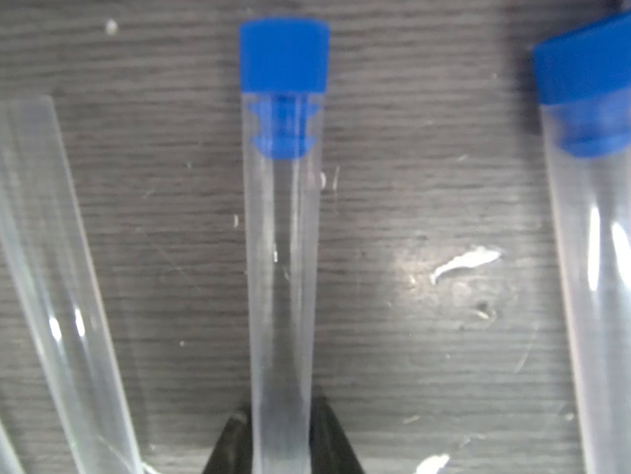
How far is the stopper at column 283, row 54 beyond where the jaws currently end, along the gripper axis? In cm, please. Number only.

0.6

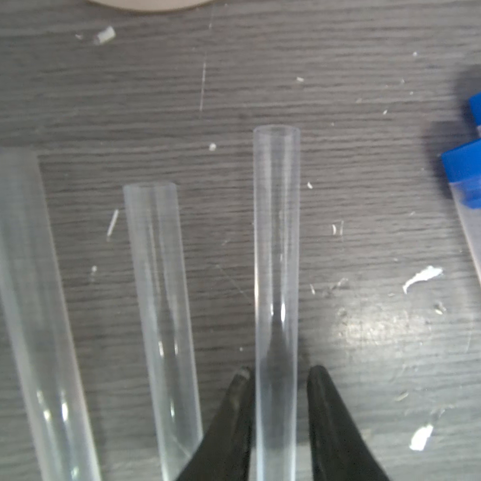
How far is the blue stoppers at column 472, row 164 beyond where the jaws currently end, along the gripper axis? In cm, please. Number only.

2.5

